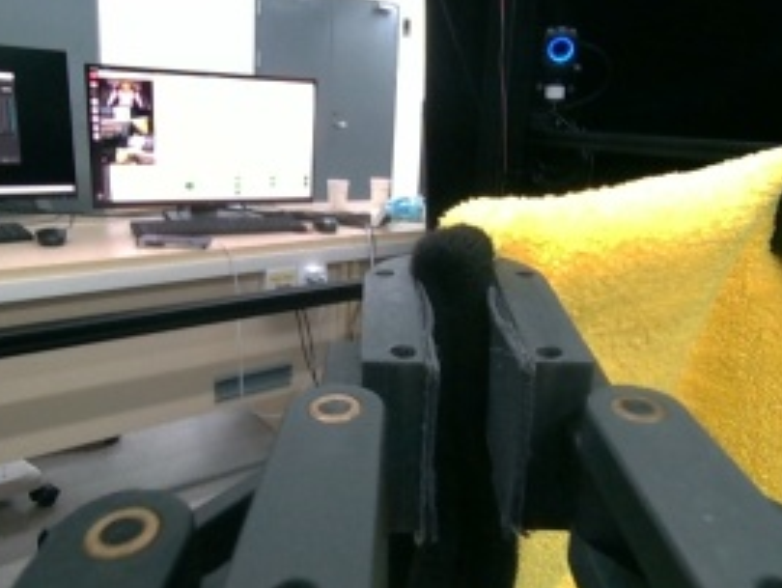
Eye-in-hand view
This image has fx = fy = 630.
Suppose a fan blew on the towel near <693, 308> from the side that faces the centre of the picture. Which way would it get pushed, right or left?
Right
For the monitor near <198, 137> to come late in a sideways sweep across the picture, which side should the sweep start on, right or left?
Right
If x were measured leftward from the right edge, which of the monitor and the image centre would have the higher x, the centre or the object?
The object
